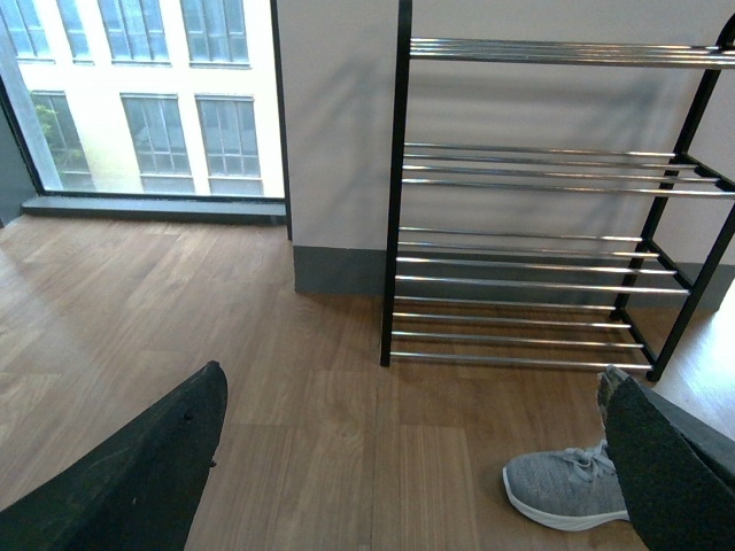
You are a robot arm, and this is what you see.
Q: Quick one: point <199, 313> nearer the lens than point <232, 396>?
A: No.
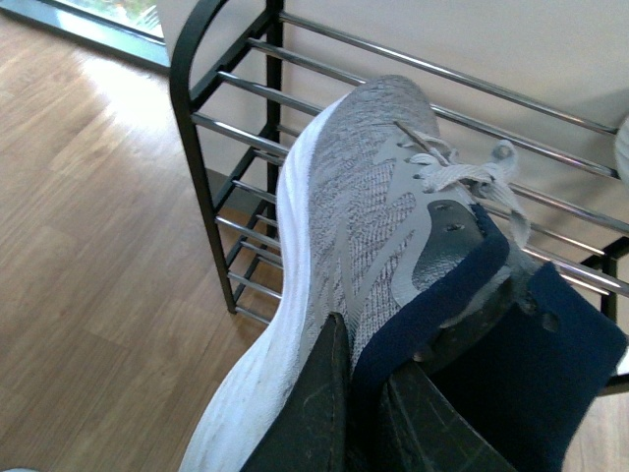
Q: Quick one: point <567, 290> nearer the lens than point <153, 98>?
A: Yes.
